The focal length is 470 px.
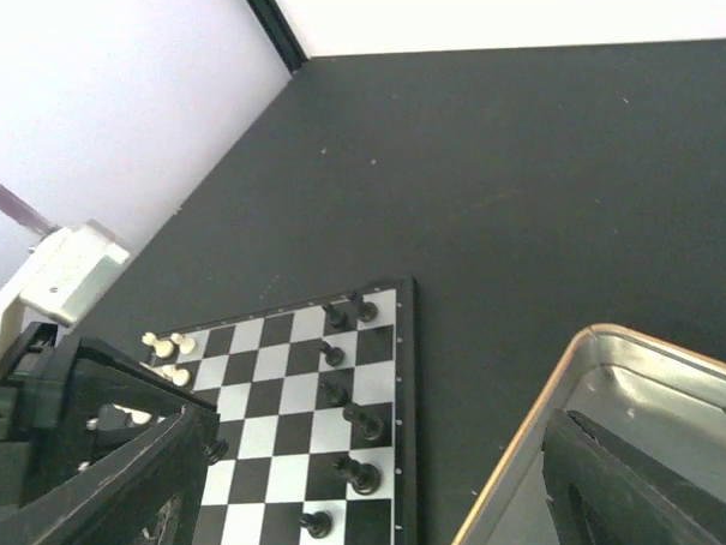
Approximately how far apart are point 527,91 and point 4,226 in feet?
2.077

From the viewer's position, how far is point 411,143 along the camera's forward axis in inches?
20.25

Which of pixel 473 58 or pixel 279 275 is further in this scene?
pixel 473 58

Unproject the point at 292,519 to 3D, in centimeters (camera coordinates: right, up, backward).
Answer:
(-4.7, -16.3, -30.8)

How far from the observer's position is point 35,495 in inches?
7.52

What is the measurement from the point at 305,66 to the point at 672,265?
62.5 cm

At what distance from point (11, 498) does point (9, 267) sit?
1.708ft

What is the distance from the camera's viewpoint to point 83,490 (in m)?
0.062

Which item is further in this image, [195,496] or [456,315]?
[456,315]

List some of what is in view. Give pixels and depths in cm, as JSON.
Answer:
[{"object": "board", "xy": [269, 430], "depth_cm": 35.6}]

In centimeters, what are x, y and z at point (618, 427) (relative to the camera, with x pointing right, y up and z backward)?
(14.9, -9.1, -27.1)

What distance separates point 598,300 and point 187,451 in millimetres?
307

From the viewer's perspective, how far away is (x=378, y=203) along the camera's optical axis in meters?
0.479

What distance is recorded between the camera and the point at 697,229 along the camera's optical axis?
1.058 feet

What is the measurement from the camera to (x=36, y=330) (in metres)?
0.236

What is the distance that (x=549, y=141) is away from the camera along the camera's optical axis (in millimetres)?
430

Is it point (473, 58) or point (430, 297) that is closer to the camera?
point (430, 297)

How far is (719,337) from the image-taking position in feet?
0.914
